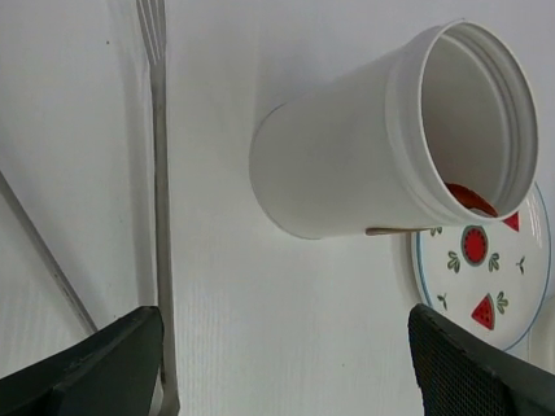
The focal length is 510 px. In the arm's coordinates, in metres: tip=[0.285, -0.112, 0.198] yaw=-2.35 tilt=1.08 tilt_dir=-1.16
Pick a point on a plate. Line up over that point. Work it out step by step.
Plate: at (483, 276)
Spot straight below the gripper: (111, 308)
Offset right in the image ≈ 0.352 m
Offset up in the image ≈ 0.025 m
Image right, in the arm's axes = (cos(yaw), sin(yaw)) = (cos(-2.35), sin(-2.35)) = (-0.703, -0.711)
Image up, in the arm's axes = (-sin(yaw), cos(yaw)) = (0.711, -0.703)
Move = offset right × image right + offset up × image up = 0.352 × (-0.703, -0.711) + 0.025 × (0.711, -0.703) = (-0.230, -0.268) m
Goal = tip + move = (0.285, -0.112) + (-0.230, -0.268) = (0.055, -0.380) m
Distance to move = √((-0.230)² + (-0.268)²) = 0.353 m
Lined up already (within 0.02 m)? 0.353 ≥ 0.02, so no
